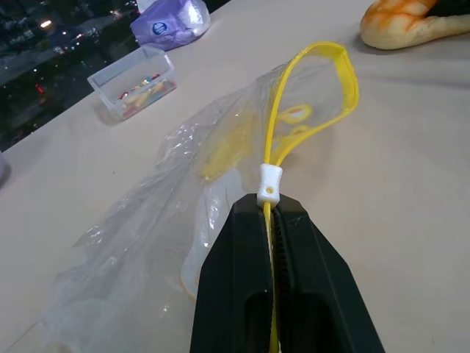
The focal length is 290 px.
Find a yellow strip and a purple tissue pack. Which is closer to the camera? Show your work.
Yellow strip: at (332, 51), depth: about 15.0 cm
Purple tissue pack: at (170, 23), depth: about 47.8 cm
Compare the depths: 15.0 < 47.8
Answer: yellow strip
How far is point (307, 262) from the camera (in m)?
0.064
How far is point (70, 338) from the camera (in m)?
0.147
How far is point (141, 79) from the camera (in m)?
0.420
